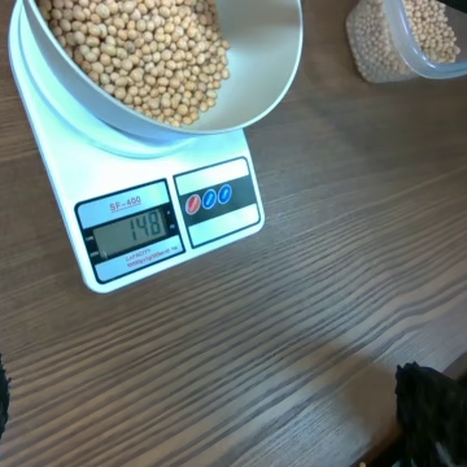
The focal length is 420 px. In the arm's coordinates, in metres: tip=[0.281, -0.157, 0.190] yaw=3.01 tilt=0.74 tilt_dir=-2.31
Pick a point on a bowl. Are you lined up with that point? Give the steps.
Bowl: pixel (261, 23)
Going straight down, the gripper lands at: (65, 321)
Offset right in the image ≈ 0.105 m
Offset up in the image ≈ 0.200 m
Image right, in the arm's axes = (cos(yaw), sin(yaw)) = (cos(3.01), sin(3.01)) = (-0.991, 0.131)
Image up, in the arm's axes = (-sin(yaw), cos(yaw)) = (-0.131, -0.991)
Move = offset right × image right + offset up × image up = 0.105 × (-0.991, 0.131) + 0.200 × (-0.131, -0.991) = (-0.130, -0.184) m
Target = tip + move = (0.281, -0.157) + (-0.130, -0.184) = (0.151, -0.341) m
Distance to move = √((-0.130)² + (-0.184)²) = 0.225 m
Lined up (within 0.02 m)? 0.225 ≥ 0.02, so no
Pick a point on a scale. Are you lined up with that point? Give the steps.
Scale: pixel (157, 199)
Going straight down, the gripper lands at: (65, 321)
Offset right in the image ≈ 0.054 m
Offset up in the image ≈ 0.084 m
Image right, in the arm's axes = (cos(yaw), sin(yaw)) = (cos(3.01), sin(3.01)) = (-0.991, 0.131)
Image up, in the arm's axes = (-sin(yaw), cos(yaw)) = (-0.131, -0.991)
Move = offset right × image right + offset up × image up = 0.054 × (-0.991, 0.131) + 0.084 × (-0.131, -0.991) = (-0.065, -0.076) m
Target = tip + move = (0.281, -0.157) + (-0.065, -0.076) = (0.216, -0.233) m
Distance to move = √((-0.065)² + (-0.076)²) = 0.100 m
Lined up (within 0.02 m)? 0.100 ≥ 0.02, so no
